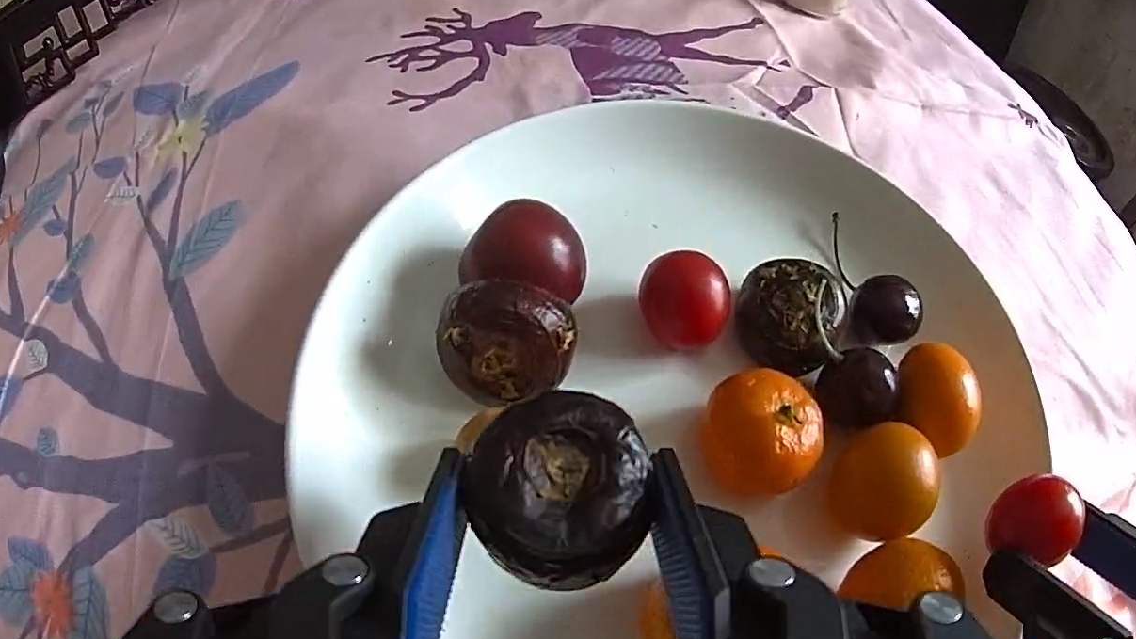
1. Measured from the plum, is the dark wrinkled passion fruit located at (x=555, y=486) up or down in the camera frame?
down
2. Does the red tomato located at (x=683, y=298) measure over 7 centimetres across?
No
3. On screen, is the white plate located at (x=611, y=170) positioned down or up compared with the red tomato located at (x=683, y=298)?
up
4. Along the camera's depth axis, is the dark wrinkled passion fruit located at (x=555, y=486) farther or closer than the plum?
closer
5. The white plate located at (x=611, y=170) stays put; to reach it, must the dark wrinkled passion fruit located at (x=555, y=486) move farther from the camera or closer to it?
farther
